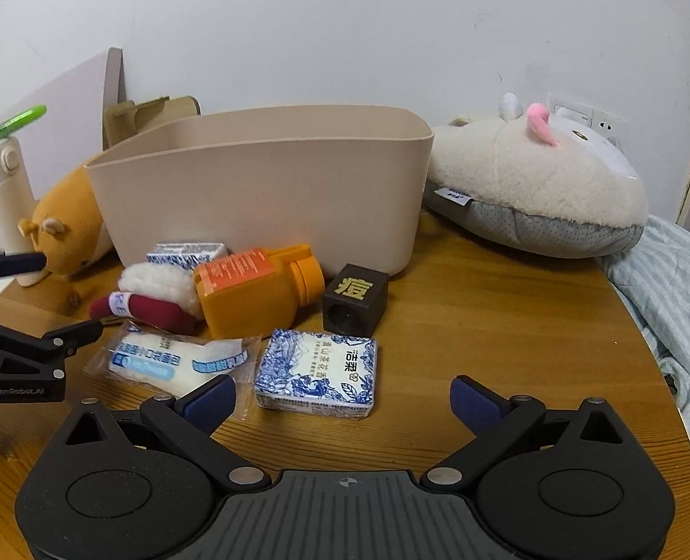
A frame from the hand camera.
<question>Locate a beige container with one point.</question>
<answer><268, 188></answer>
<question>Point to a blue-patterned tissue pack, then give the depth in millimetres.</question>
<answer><317, 374>, 173 mm</answer>
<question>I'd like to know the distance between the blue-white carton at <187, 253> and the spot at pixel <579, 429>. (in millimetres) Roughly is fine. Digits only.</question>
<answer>241</answer>
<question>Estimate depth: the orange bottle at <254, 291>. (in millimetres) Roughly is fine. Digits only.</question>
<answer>191</answer>
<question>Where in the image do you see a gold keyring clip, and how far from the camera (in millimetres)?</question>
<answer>no gold keyring clip visible</answer>
